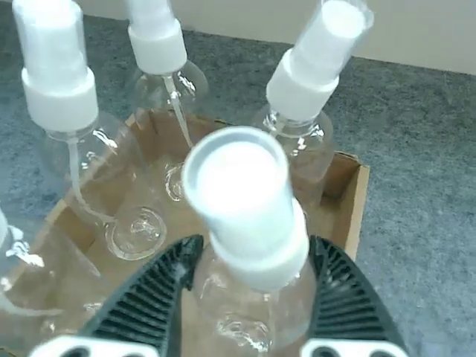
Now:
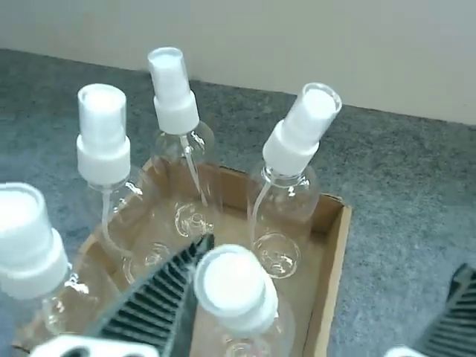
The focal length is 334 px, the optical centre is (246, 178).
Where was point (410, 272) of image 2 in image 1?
[434, 241]
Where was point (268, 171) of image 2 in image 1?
[273, 117]
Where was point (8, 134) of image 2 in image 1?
out of view
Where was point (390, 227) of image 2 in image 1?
[409, 191]
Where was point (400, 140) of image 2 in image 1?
[420, 94]
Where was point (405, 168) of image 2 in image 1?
[425, 126]
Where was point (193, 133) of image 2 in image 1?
[180, 74]
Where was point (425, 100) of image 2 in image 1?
[448, 49]
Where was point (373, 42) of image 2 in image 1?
out of view
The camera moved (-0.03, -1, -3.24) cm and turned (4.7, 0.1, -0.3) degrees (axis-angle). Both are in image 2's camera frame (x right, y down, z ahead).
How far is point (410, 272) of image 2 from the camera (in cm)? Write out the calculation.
Same point in image 1: (434, 241)
Lens distortion: small
With the camera's turn undone = (434, 241) rotated by (-4.7, -0.1, 0.3) degrees = (436, 271)
Parallax in x = 436 - 410 = 26 px
Pixels from centre = 436 - 246 = 190 px
Depth = (focal length * move right - pixels from centre * move ahead) / parallax = (334 * (-0.03) - 190 * (-3.24)) / 26 = (-10.02 - (-615.6)) / 26 = 605.58 / 26 = 23.3 cm
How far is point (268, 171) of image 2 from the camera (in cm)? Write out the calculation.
Same point in image 1: (273, 117)
Lens distortion: small
With the camera's turn undone = (273, 117) rotated by (-4.7, -0.1, 0.3) degrees = (272, 145)
Parallax in y = 145 - 171 = -26 px
Pixels from centre = 145 - 178 = -33 px
Depth = (focal length * move down - pixels from centre * move ahead) / parallax = (334 * (-1) - (-33) * (-3.24)) / (-26) = (-334 - 106.92) / (-26) = -440.92 / (-26) = 17.0 cm
